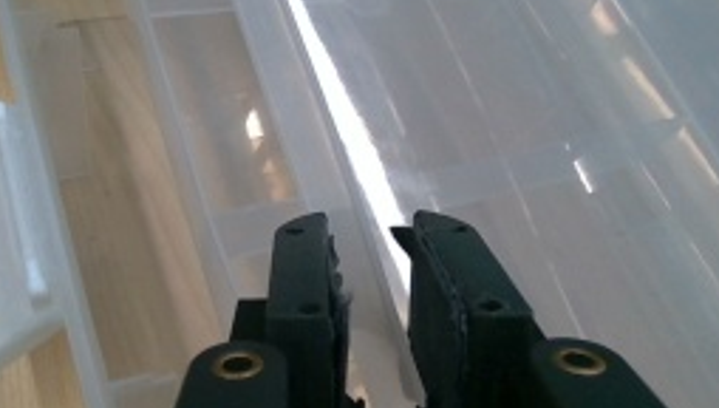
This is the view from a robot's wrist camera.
measured depth of the point at 454,398:
7.6 cm
straight-line distance the point at 324,395 to the point at 454,398:
1.6 cm
lens-to-point at 612,310 distance:
22.8 cm
less depth (the point at 672,324 vs the point at 324,395):
The point at 324,395
